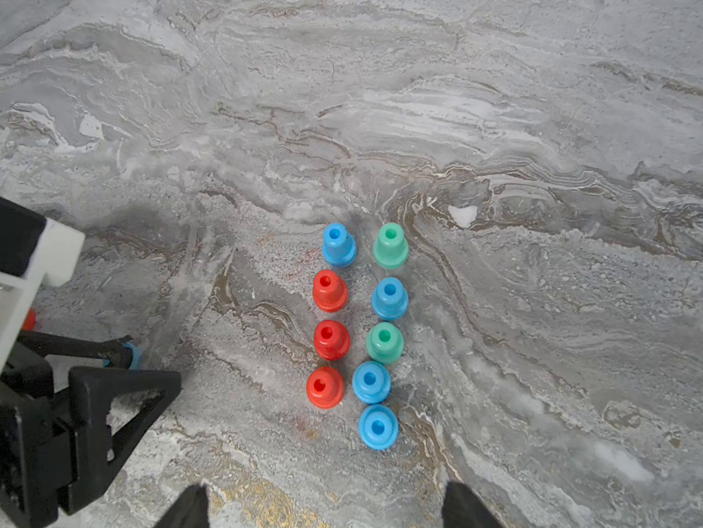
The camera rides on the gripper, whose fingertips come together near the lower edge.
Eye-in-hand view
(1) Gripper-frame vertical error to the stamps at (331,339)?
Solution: down: 51 millimeters
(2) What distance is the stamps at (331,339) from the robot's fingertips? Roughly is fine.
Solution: 155 millimeters
